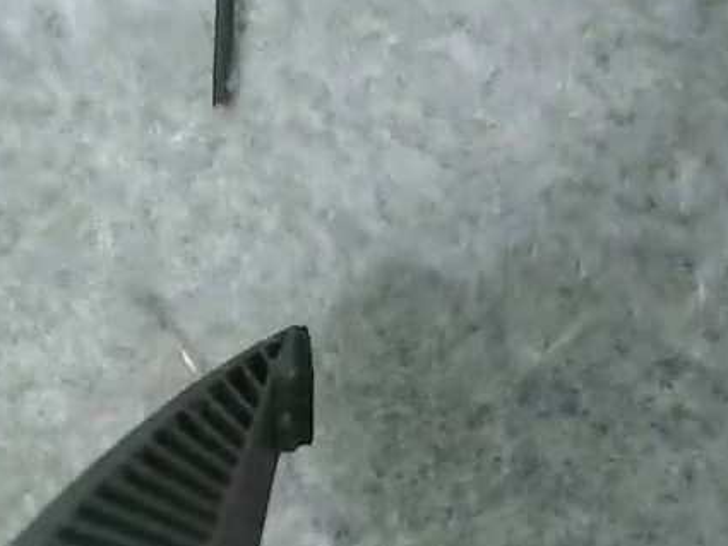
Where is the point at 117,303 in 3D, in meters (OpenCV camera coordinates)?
(-0.049, 0.006, 0.154)

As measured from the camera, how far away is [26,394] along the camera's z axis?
0.15 m

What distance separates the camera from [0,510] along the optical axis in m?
0.15

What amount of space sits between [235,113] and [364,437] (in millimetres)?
71

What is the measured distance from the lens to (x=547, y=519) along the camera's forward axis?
0.14 metres

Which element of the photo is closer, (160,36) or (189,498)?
(189,498)

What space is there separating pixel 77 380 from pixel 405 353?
0.208 ft

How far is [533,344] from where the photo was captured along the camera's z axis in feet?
0.49

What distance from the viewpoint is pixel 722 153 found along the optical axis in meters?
0.15

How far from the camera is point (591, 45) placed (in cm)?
15.9

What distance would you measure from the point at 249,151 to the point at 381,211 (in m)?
0.03

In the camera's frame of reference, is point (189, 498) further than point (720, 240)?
No

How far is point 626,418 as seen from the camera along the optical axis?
5.75 inches

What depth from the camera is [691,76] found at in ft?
0.51

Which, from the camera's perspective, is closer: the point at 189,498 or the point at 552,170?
the point at 189,498

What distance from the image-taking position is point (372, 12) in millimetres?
162

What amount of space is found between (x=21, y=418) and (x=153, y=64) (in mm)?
76

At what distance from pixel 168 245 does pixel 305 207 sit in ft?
0.09

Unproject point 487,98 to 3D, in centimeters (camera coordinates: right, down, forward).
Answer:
(2.6, -3.6, 15.8)

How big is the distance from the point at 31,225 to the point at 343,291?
0.213 ft

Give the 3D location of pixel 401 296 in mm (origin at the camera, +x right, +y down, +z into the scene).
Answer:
(7, 5, 152)
